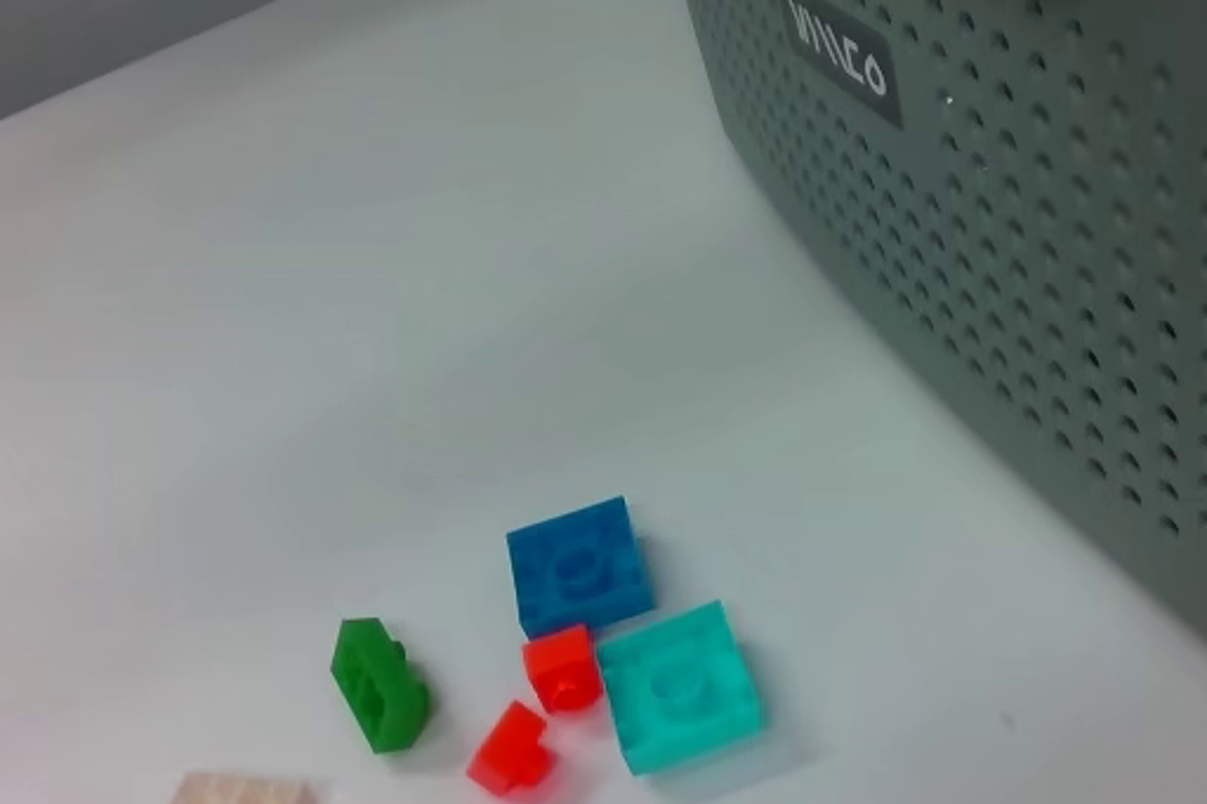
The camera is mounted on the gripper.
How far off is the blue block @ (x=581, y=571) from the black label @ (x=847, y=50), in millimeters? Around 139 mm, point to point.
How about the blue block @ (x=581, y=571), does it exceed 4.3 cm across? no
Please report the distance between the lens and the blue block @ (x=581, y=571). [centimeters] Approximately 35.0 cm.
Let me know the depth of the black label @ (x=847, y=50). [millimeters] 313 mm or so.
